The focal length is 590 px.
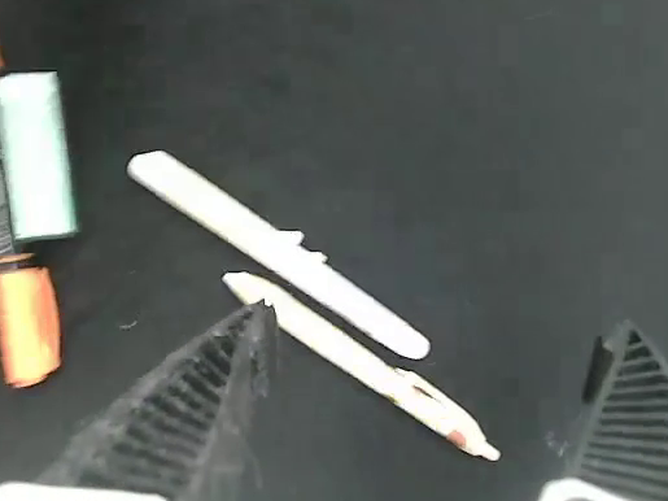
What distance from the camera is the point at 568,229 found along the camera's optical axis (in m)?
0.30

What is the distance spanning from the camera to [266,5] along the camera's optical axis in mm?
259

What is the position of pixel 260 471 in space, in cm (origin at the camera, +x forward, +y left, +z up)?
(24.6, 3.1, -9.1)

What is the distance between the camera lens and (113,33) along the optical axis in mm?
237

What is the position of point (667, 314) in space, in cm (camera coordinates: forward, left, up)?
(32.3, -17.9, -3.4)

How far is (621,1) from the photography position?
32.7cm

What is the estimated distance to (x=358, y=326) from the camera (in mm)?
263

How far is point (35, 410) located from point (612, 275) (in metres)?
0.28

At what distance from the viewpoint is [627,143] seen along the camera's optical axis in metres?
0.32

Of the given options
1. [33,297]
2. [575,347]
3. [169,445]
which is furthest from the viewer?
[575,347]

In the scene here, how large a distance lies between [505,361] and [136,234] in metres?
0.18

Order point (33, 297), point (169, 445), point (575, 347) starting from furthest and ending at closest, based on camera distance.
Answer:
point (575, 347) → point (33, 297) → point (169, 445)

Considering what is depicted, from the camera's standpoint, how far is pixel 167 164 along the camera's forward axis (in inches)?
9.42

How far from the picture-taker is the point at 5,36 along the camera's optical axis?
8.80 inches

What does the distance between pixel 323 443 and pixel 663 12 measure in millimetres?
304

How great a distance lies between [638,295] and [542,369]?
2.84 inches

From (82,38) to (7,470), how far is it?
0.548 feet

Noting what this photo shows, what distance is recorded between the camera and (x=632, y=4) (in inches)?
12.98

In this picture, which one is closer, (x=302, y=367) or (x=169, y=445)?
(x=169, y=445)

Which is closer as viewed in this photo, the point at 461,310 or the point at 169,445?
the point at 169,445

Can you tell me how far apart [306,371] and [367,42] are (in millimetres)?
154

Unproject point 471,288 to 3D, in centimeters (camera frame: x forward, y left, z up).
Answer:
(28.4, -6.6, -1.8)

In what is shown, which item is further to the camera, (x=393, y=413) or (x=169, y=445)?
(x=393, y=413)
